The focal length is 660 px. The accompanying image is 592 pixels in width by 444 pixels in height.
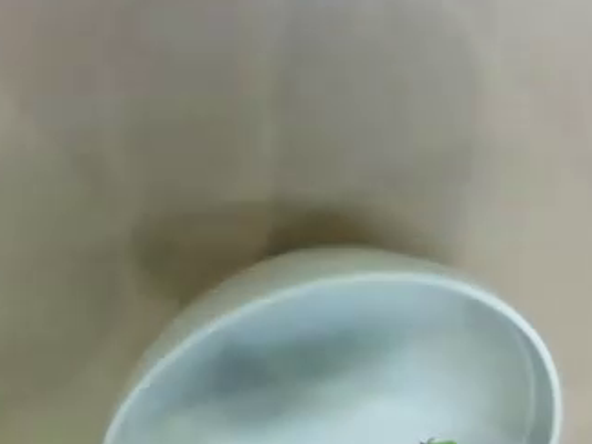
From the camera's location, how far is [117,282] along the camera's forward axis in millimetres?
169

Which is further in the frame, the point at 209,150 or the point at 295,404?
the point at 295,404

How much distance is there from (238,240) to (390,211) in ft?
0.14

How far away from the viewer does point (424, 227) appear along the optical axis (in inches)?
7.13

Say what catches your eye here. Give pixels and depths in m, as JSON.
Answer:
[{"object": "bowl", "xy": [327, 413], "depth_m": 0.190}]

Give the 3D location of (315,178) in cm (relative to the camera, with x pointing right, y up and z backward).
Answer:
(0.5, 1.1, -17.0)

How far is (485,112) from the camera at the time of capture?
172 millimetres

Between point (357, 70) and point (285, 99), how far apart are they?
0.063 ft

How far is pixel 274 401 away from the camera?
18.5 centimetres

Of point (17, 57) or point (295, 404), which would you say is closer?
point (17, 57)

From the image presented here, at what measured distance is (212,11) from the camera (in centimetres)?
14.9

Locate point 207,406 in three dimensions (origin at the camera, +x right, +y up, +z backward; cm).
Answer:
(-2.4, -5.1, -17.6)

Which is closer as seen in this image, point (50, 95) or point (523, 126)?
point (50, 95)

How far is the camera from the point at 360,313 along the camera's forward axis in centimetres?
17.5

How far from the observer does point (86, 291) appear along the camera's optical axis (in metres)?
0.17

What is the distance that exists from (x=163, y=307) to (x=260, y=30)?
0.08 metres

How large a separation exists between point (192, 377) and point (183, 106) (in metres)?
0.07

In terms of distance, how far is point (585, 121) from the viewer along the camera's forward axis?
0.18m
